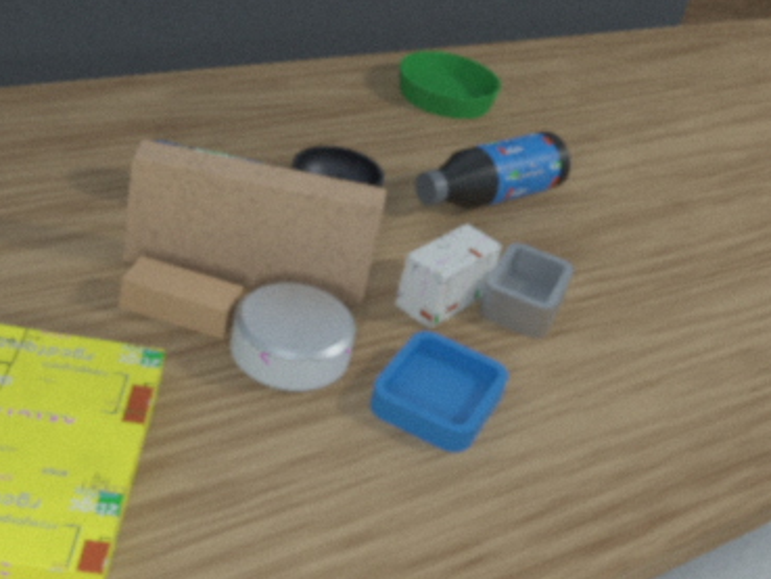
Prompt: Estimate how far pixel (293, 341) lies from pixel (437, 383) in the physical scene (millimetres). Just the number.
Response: 112

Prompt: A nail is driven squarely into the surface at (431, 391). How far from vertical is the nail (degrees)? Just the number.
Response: 0

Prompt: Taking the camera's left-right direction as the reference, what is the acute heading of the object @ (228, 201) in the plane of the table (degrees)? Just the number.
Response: 4

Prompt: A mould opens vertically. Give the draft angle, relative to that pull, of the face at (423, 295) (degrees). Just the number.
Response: 0

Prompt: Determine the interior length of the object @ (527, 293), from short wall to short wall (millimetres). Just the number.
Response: 63

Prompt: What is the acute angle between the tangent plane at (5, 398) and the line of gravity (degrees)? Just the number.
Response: 90

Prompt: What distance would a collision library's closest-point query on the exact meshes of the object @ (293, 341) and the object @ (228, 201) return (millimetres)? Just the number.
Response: 28

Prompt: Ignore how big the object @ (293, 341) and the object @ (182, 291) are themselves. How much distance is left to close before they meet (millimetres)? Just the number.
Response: 6

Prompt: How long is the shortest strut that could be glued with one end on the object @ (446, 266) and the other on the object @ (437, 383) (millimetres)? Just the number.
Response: 28

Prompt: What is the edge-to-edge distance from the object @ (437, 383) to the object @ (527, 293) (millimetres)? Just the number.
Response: 67

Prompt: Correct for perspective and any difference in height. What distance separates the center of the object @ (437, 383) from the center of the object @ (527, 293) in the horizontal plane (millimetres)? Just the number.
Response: 151

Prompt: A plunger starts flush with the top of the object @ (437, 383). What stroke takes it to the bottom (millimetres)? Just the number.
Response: 12

